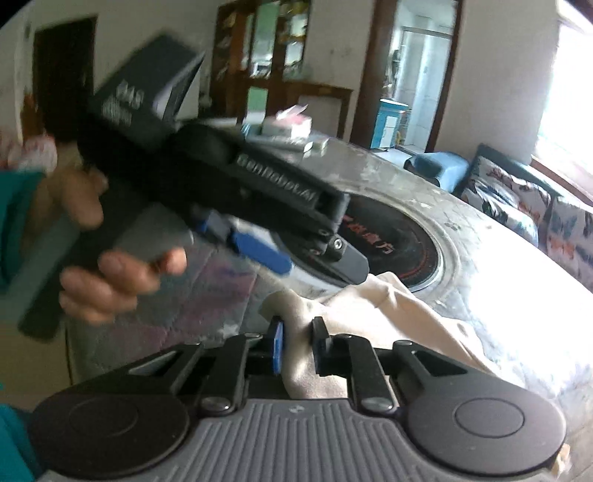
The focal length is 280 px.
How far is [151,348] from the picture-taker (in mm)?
183

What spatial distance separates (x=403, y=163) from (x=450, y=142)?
1372 millimetres

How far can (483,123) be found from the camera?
1.514 m

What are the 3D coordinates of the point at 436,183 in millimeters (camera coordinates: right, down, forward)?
(709, -375, 1234)

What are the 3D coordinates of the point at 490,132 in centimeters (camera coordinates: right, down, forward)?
(143.8, -92.4, 150.3)

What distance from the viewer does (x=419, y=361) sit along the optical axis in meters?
0.077

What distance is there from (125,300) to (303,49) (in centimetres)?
328.9

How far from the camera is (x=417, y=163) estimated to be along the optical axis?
1.297 m

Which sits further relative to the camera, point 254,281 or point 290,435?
point 254,281

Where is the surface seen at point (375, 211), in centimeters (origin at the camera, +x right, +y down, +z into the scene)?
(12.5, -7.2, 41.9)

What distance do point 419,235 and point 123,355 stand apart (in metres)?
0.395

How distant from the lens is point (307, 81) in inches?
92.45

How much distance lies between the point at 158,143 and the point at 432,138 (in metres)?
2.318

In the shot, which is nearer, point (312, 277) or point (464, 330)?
point (464, 330)

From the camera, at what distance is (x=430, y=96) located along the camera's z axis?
3398 millimetres

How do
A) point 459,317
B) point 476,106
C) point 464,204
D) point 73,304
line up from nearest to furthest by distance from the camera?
point 73,304 < point 459,317 < point 464,204 < point 476,106

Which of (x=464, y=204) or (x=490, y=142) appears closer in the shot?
(x=464, y=204)

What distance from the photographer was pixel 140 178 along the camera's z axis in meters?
0.119

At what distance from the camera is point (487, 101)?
1.419 meters

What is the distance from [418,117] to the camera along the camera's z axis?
12.184 ft

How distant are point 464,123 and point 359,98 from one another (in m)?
1.059

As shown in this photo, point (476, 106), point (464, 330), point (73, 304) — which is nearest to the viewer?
point (73, 304)

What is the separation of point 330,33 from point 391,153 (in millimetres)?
1827
